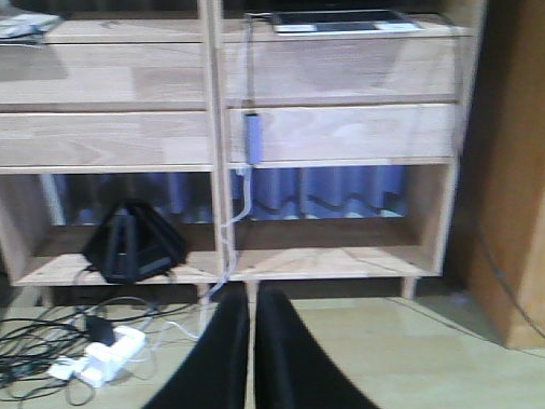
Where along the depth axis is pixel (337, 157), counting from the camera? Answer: 1.27 metres
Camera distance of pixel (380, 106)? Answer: 1.22 metres
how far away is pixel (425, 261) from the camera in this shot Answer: 1.51 metres
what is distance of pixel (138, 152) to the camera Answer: 1.25 metres
